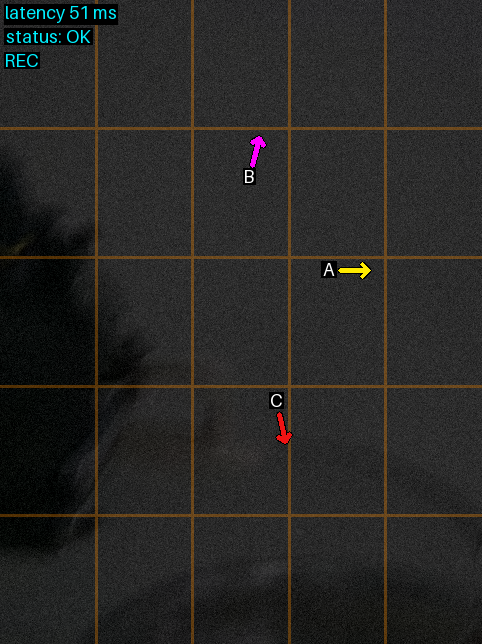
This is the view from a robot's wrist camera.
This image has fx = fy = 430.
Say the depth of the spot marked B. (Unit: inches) 20.1 in
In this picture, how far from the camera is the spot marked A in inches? 18.5 in
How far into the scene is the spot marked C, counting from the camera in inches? 18.4 in
